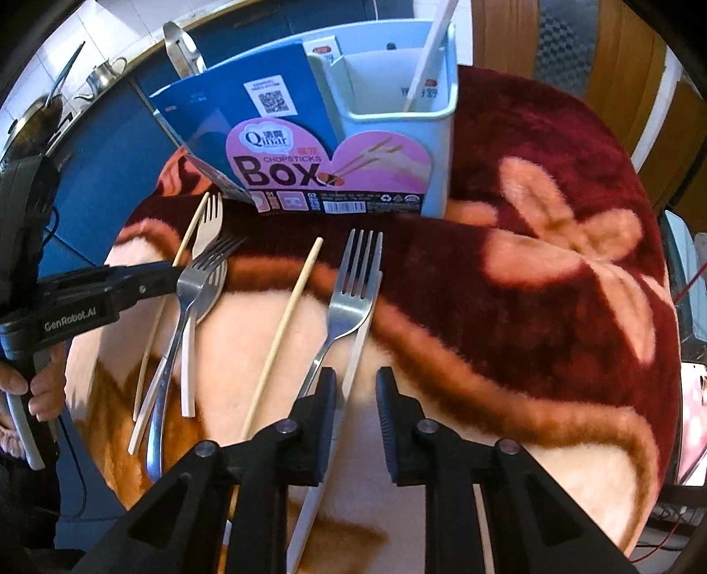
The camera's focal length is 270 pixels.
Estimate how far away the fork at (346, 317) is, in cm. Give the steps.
Real span ≈ 1.9 cm
Endpoints: (327, 311), (362, 322)
Span in pixels = √((362 − 327)² + (322 − 311)²) = 37 px
Distance = focal length × real span / span in pixels = 270 × 1.9 / 37 = 13.9 cm
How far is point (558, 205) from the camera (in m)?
0.15
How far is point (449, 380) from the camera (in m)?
0.12
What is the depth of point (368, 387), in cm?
12.4
